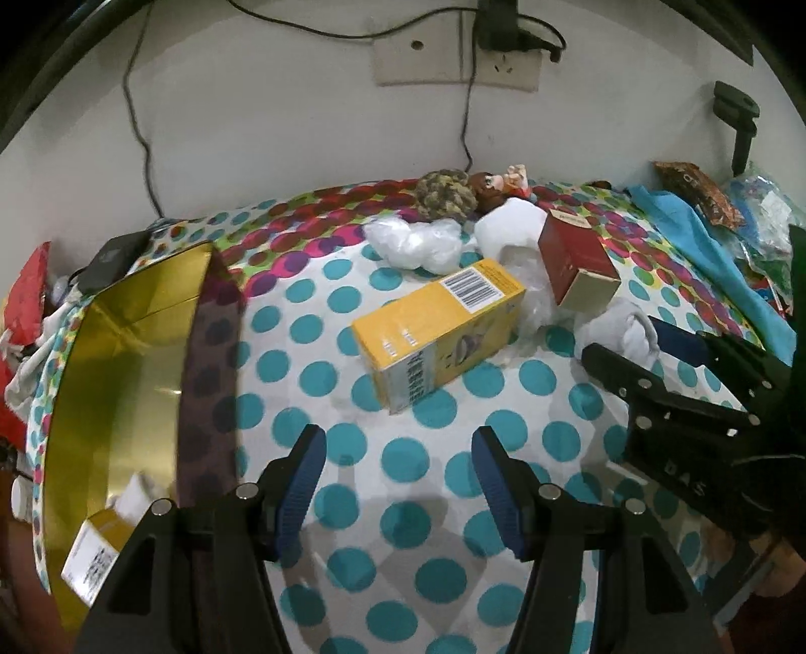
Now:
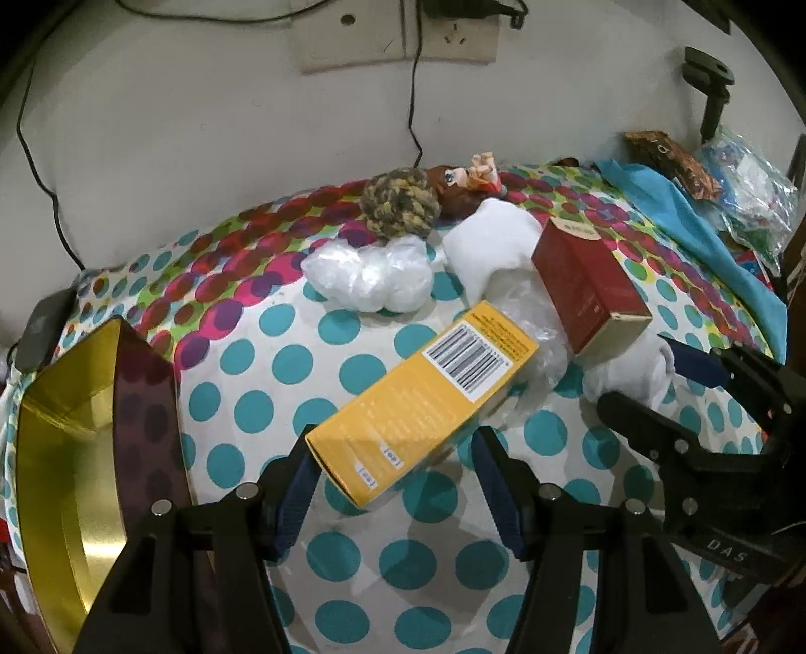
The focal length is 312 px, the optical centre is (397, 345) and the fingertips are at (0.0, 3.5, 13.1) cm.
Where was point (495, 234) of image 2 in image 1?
[511, 221]
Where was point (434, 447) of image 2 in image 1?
[440, 335]
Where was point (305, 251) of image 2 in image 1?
[366, 225]
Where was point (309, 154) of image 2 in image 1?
[378, 151]
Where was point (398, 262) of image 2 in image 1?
[437, 233]
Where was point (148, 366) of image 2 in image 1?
[221, 291]
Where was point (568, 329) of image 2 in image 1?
[555, 288]
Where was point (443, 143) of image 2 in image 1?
[491, 158]
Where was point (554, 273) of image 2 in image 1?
[549, 250]
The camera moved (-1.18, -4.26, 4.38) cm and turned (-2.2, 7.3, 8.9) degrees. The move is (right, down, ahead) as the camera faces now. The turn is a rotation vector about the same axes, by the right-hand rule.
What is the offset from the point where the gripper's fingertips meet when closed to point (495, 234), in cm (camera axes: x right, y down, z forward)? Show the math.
Match in image 1: (511, 221)
Lens distortion: too large to triangulate
Depth ≈ 15.1 cm
Right of the camera ≈ 5.1 cm
Down from the camera ≈ -5.9 cm
Offset = (right, down, depth) − fingertips = (5.1, -5.9, 15.1) − (0.0, 3.5, 13.1) = (5.1, -9.4, 2.0) cm
Between the fingers? no
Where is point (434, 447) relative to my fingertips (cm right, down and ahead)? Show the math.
Match in image 1: (440, 335)
Lens distortion: small
With the camera's turn undone = (440, 335) rotated by (2.2, -7.3, -8.9) degrees = (397, 320)
Shift in y = 320 − 447 = -127 px
Pixels from centre = 320 − 345 = -25 px
Depth = (focal length × move down − pixels from centre × move ahead) ÷ shift = (312 × (-4.26) − (-25) × 4.38) ÷ (-127) = (-1329.12 − (-109.5)) ÷ (-127) = -1219.62 ÷ (-127) = 9.6 cm
Right of the camera ≈ 1.2 cm
Down from the camera ≈ 3.3 cm
Offset = (right, down, depth) − fingertips = (1.2, 3.3, 9.6) − (0.0, 3.5, 13.1) = (1.2, -0.2, -3.5) cm
Between the fingers? maybe
